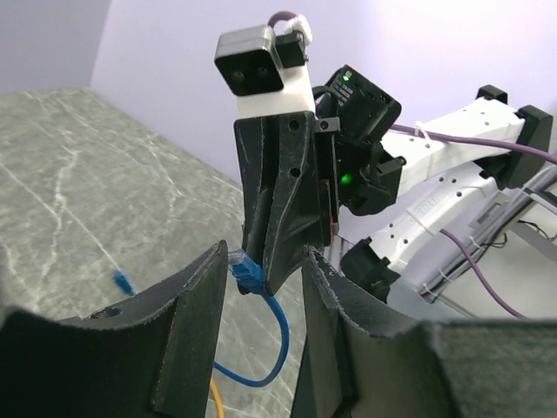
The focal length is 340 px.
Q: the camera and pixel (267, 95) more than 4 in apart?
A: Yes
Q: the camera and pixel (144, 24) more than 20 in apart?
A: Yes
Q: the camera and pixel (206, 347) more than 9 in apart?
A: No
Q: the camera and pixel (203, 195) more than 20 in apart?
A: Yes
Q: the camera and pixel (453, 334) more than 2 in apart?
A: No
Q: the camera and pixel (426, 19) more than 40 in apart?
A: No
